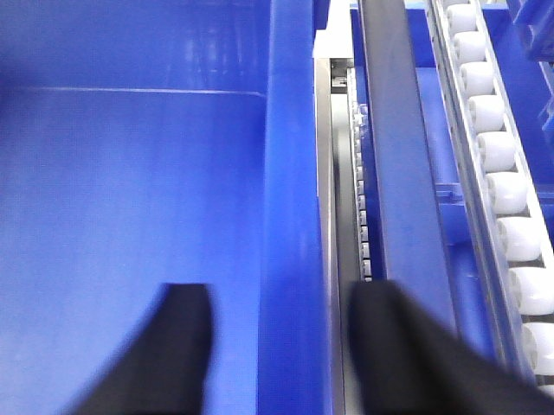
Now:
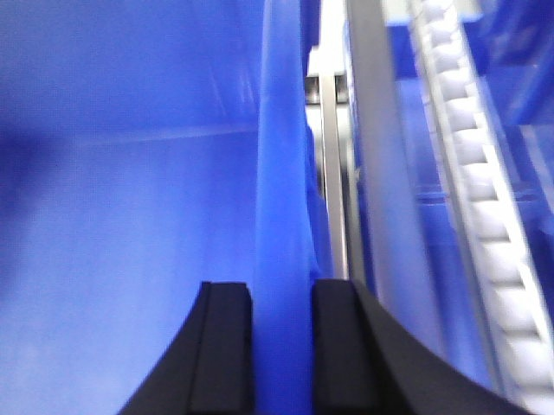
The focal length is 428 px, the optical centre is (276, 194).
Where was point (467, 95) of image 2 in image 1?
[493, 92]
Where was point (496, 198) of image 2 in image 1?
[530, 217]
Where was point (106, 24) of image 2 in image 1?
out of view
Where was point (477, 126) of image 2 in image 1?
[506, 128]
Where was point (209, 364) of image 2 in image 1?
on the gripper
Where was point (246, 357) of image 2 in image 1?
on the gripper
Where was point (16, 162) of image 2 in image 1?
out of view
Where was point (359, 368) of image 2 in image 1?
on the gripper
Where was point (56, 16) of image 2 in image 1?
out of view
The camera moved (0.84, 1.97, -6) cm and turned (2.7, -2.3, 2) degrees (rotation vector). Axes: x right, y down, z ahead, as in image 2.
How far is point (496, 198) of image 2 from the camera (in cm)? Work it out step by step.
In image 1: (530, 217)
Lens distortion: small
Without the rotation = (530, 217) rotated by (-2.7, 2.3, -2) degrees = (556, 229)
Disparity in x = 556 - 496 = 60 px
Pixels from centre = 556 - 276 = 280 px
Depth = (focal length · move right - pixels from centre · move ahead) / disparity = (428 · 0.84 - 280 · (-6)) / 60 = (359.52 - (-1680)) / 60 = 2039.52 / 60 = 34.0 cm
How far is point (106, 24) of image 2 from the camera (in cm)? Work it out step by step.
In image 1: out of view, so can't triangulate
Depth by eye ≈ 24.8 cm
